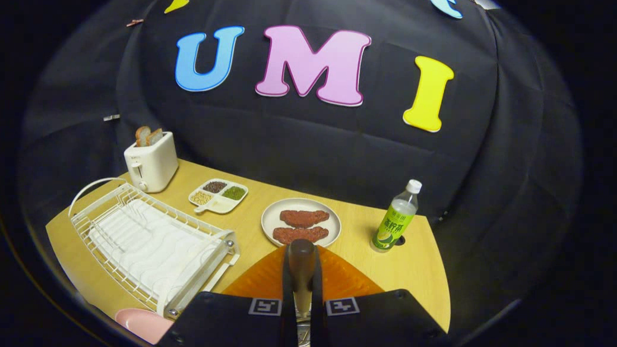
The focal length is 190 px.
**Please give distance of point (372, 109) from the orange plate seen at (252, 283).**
~601 mm

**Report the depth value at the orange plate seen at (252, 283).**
~83 mm

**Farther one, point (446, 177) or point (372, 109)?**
Point (446, 177)

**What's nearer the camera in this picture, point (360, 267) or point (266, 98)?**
Point (360, 267)

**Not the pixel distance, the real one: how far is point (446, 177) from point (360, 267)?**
~563 mm

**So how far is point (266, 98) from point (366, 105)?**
~316 mm

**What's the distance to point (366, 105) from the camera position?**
~551 mm

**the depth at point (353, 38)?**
~448 mm

